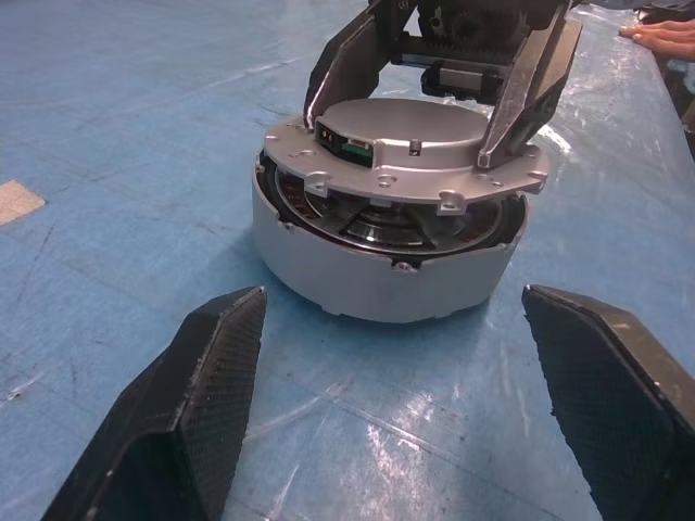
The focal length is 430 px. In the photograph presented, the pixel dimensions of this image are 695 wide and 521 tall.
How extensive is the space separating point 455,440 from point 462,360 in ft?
0.09

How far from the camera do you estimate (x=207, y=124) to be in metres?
0.23

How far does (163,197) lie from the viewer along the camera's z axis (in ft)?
0.58

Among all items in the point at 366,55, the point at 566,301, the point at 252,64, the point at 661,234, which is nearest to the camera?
the point at 566,301

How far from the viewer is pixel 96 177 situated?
0.18 m

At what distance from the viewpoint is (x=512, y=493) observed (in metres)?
0.10

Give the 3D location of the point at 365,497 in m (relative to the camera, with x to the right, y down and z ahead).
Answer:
(0.004, 0.055, 0.099)

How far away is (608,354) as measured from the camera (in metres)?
0.07

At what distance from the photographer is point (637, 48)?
567 millimetres

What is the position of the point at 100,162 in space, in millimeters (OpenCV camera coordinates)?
(-114, -46, 193)

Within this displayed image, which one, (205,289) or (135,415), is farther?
(205,289)

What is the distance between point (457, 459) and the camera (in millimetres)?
109

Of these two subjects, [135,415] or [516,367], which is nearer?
[135,415]

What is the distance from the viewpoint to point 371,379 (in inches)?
4.88

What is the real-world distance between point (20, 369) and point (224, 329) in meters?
0.08

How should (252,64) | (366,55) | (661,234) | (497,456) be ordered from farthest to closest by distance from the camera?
1. (252,64)
2. (661,234)
3. (366,55)
4. (497,456)

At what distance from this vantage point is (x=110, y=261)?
146 millimetres

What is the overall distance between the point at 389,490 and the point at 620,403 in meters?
0.06

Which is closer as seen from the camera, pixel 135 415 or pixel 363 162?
pixel 135 415

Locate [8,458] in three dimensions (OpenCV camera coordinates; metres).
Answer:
(-0.078, 0.045, 0.096)

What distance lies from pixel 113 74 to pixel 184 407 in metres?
0.29

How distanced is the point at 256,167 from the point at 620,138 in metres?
0.27

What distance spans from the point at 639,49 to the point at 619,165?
43.7cm
